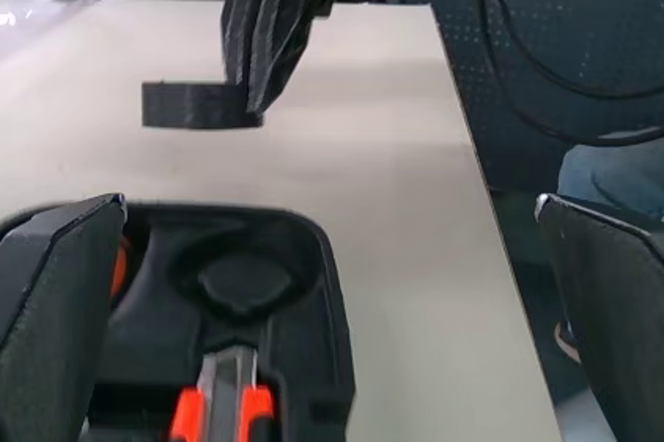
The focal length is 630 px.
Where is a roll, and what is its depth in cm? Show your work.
Location: (199, 103)
Opposite edges: (142, 106), (246, 106)
Size in the image = 246 - 142 = 104 px
Real size ≈ 4.5 cm
Distance = focal length · real size / size in the image = 630 · 4.5 / 104 = 27.3 cm
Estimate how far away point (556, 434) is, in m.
0.199
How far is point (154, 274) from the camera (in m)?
0.235
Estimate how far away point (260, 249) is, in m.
0.255
